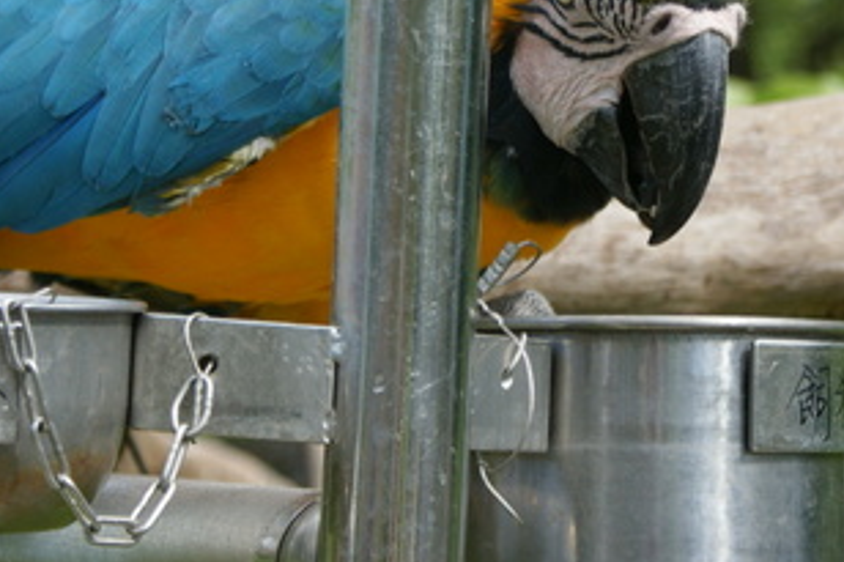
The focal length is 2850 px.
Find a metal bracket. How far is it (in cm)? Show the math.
Position in the image: (305, 382)
Edge pixels: (135, 365), (546, 404)
Size in pixels = √((546 - 135)² + (404 - 365)²) = 413 px
Physical size ≈ 12.6 cm
Distance from the camera = focal length · physical size / size in pixels = 2850 · 12.6 / 413 = 86.9 cm
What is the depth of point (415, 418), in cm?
83.6
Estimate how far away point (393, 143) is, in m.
0.84
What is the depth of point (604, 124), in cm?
121.3
